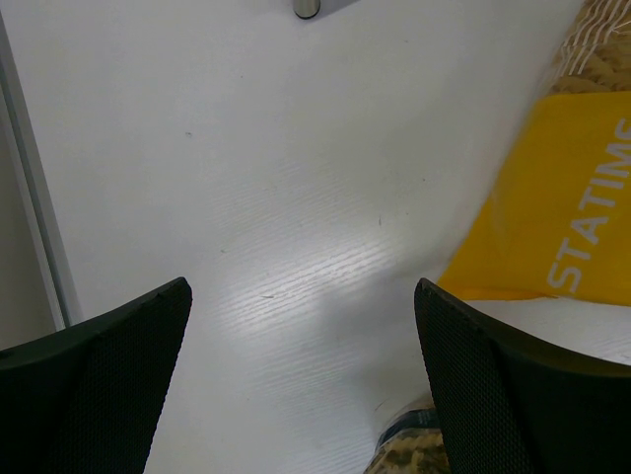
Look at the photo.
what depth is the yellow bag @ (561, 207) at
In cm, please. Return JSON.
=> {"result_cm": 25.1}
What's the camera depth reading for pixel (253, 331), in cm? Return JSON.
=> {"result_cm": 33.3}
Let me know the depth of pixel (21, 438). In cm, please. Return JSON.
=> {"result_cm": 6.5}
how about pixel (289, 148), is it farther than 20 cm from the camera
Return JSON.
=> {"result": true}
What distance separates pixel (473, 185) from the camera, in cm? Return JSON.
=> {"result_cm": 31.8}
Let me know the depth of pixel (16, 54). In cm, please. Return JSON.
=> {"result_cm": 40.7}
